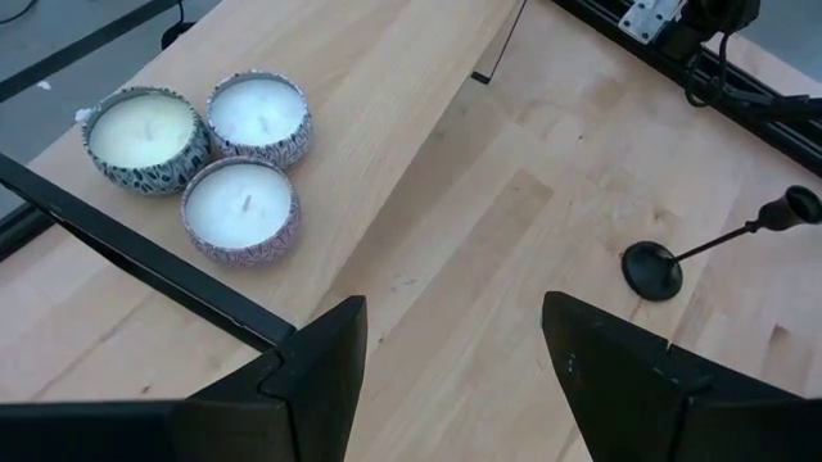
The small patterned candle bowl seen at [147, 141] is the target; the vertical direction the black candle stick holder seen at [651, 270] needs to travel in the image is up.
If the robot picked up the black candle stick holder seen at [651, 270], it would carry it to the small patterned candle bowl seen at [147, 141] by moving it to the left in the frame.
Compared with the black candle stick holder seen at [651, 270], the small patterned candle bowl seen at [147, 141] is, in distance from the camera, closer.
